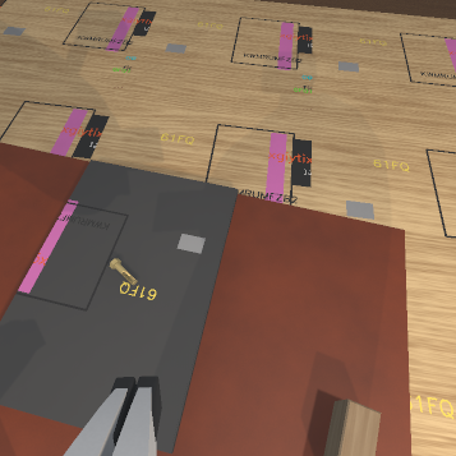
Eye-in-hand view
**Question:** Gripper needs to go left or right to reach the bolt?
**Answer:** left

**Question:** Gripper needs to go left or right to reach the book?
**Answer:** left

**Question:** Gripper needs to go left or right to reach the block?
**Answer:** right

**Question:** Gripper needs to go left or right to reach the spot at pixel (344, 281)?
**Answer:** right

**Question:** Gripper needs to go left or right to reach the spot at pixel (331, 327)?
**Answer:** right

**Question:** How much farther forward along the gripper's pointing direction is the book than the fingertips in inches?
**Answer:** 5.3

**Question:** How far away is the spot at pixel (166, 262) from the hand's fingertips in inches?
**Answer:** 6.5

